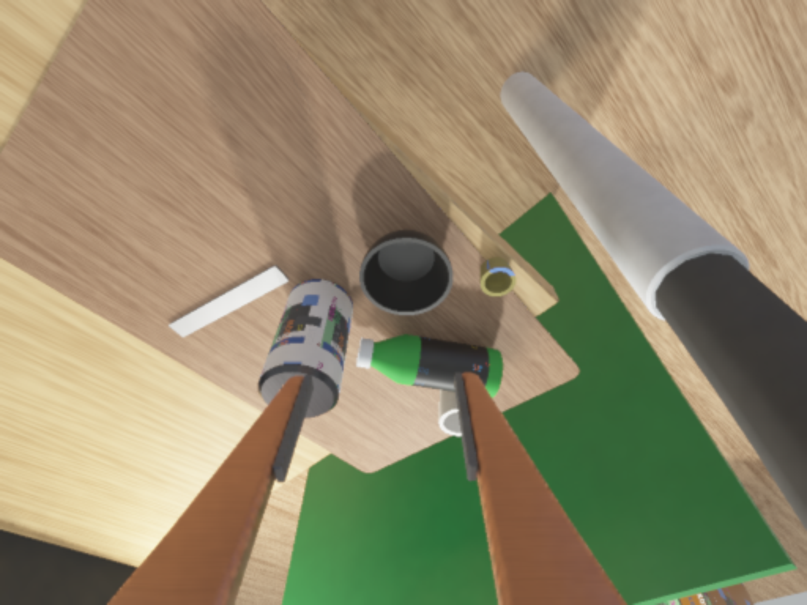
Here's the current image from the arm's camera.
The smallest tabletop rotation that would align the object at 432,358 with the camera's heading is 78 degrees.
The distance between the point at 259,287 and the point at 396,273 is 13.8 centimetres.
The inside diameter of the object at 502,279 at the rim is 2.5 centimetres.
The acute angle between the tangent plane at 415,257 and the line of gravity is 90 degrees.
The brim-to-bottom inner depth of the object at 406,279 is 3.4 centimetres.
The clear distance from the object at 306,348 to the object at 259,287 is 0.9 centimetres.
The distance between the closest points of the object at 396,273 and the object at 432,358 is 4.3 centimetres.
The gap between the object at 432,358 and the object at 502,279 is 7.0 centimetres.
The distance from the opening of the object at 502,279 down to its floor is 1.7 centimetres.
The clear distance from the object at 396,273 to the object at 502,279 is 3.0 centimetres.
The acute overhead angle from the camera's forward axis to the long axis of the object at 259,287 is 59 degrees.
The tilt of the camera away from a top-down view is 38 degrees.
